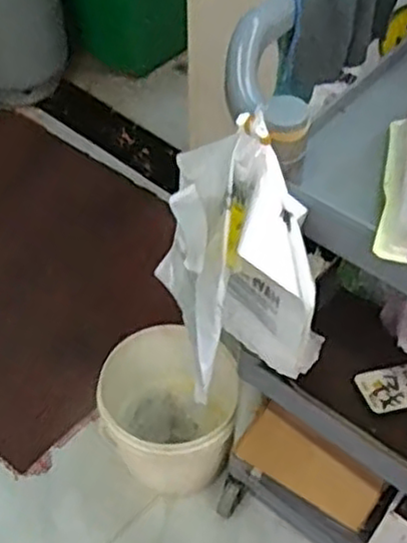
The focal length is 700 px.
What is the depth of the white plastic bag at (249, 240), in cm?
76.3
